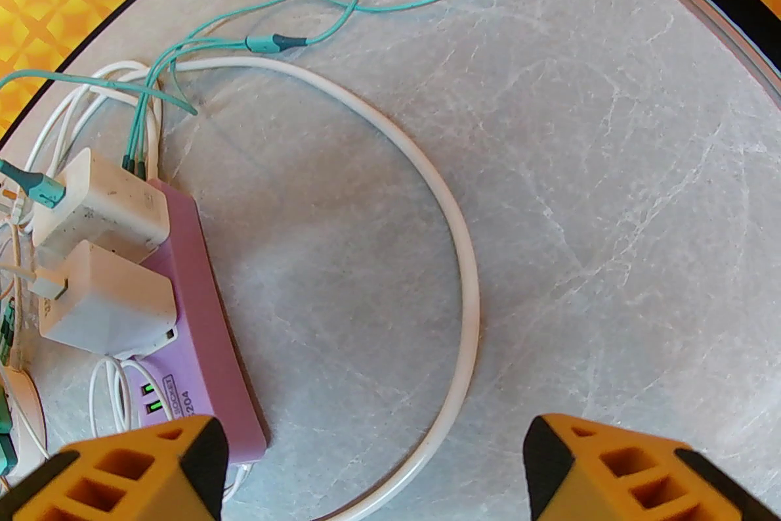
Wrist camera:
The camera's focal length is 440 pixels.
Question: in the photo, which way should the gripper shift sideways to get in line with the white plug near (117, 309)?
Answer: left

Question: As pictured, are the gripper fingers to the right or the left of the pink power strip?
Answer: right

